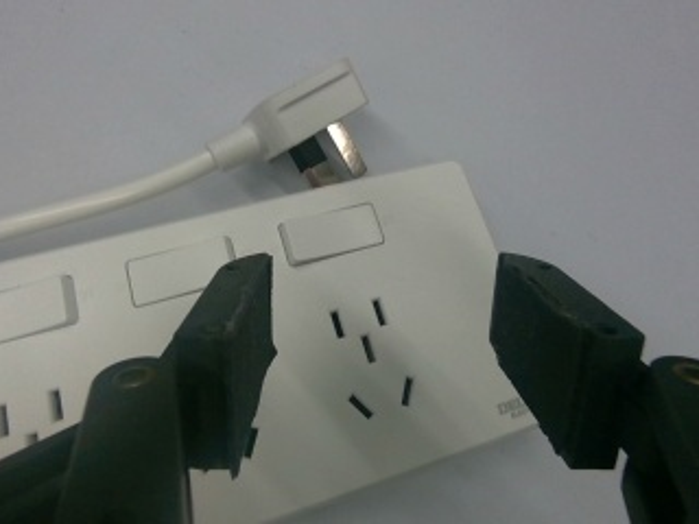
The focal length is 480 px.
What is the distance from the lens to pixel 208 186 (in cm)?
16.7

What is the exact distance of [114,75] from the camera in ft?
0.58

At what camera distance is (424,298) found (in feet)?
0.46

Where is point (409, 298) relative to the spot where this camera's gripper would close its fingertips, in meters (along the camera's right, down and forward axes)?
(0.011, 0.004, 0.026)

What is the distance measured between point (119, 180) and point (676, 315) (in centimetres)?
20.7

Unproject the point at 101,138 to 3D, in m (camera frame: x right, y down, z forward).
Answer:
(-0.089, -0.044, 0.168)

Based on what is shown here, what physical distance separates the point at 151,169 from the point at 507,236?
13.1 cm

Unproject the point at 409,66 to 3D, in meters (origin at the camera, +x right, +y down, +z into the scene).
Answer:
(0.024, -0.080, 0.194)

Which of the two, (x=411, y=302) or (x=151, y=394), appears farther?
(x=411, y=302)

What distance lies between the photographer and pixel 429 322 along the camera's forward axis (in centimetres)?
13.7

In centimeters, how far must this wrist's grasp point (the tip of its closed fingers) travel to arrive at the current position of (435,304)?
3.3

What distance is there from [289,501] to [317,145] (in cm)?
10.4

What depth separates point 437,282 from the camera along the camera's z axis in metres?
0.14

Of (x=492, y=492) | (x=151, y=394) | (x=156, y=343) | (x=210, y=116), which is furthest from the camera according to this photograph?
(x=210, y=116)

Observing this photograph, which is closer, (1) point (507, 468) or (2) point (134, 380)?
(2) point (134, 380)

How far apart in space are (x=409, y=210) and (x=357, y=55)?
8.3cm

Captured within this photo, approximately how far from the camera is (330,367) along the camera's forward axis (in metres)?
0.13

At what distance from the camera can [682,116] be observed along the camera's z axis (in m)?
0.20

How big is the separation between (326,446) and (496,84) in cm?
15.7

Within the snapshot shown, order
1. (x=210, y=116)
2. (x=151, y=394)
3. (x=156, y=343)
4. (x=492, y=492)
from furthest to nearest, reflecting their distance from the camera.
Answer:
(x=210, y=116), (x=492, y=492), (x=156, y=343), (x=151, y=394)

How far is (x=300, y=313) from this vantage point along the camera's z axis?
0.13m

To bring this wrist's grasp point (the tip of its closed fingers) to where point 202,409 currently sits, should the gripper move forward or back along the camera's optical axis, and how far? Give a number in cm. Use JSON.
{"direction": "back", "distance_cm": 4.3}

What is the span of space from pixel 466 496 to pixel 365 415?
0.160 ft

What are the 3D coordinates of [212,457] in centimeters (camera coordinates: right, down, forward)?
(-2.0, 2.9, 7.0)

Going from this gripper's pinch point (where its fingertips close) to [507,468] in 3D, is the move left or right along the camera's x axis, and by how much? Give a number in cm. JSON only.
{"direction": "right", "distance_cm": 4.4}

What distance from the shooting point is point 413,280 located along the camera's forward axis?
5.53 inches
